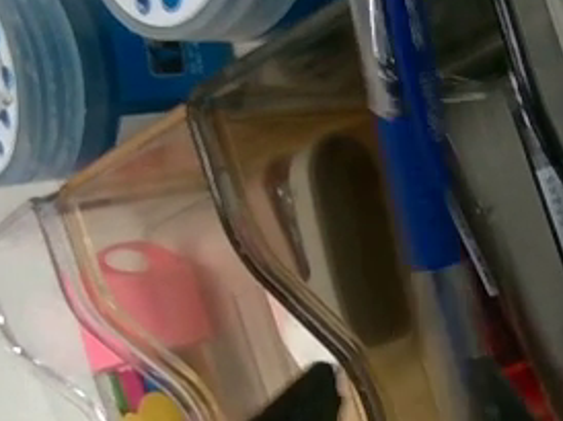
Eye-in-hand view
The front-to-back separation from the point at <438, 237> back to the point at <128, 214> is 12cm.
The blue pen seen at <395, 83> appears at a camera distance of 14cm.
The image puts the point at <270, 335> at a depth of 28cm.
A string stretched from the blue pen seen at <395, 83> to the point at <163, 350> would measure 14cm.
The range from the camera to the point at <40, 13> is 24cm.
